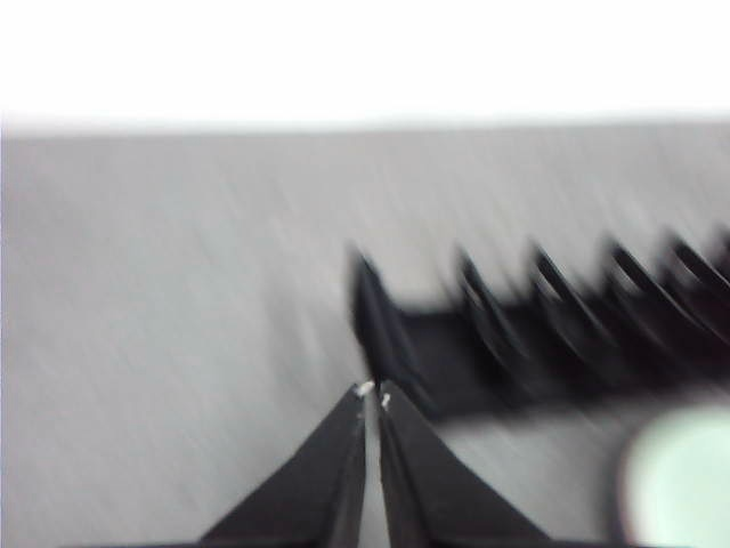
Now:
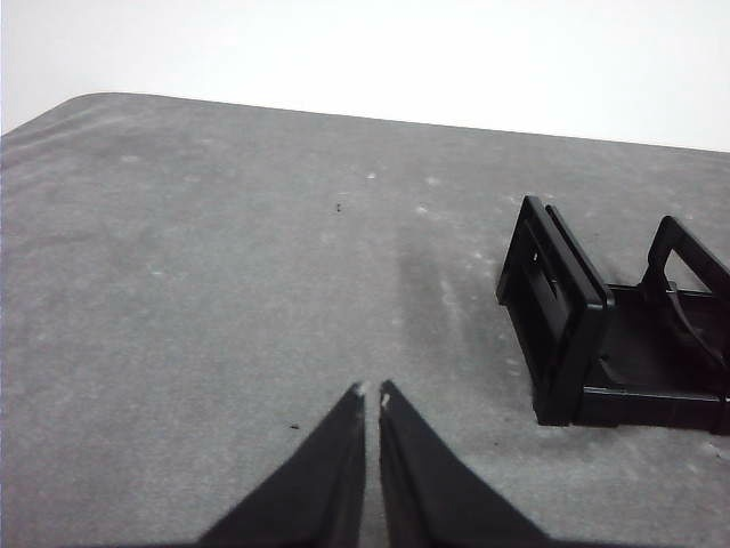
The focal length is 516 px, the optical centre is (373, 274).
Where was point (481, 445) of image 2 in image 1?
hidden
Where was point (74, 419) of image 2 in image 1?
[4, 519]
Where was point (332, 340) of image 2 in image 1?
[211, 398]
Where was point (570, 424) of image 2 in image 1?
hidden
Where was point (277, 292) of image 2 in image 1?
[159, 358]
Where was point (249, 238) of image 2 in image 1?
[126, 301]
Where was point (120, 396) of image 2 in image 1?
[37, 491]
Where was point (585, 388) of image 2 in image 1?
hidden
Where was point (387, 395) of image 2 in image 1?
on the gripper
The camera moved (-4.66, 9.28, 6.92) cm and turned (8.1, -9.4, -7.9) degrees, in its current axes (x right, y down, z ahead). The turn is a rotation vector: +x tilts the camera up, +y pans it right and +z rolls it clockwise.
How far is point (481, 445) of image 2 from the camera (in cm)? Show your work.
Same point in image 1: hidden, so can't triangulate
Estimated depth ≈ 25.9 cm
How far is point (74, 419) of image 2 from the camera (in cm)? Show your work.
Same point in image 1: (4, 519)
Lens distortion: small
Without the rotation = (4, 519) rotated by (-8.1, 9.4, 7.9) degrees = (67, 536)
Shift in y = 536 - 419 = 117 px
Pixels from centre = 536 - 274 = 262 px
Depth = (focal length · move down - pixels from centre · move ahead) / shift = (516 · 9.28 - 262 · 6.92) / 117 = (4788.48 - 1813.04) / 117 = 2975.44 / 117 = 25.4 cm
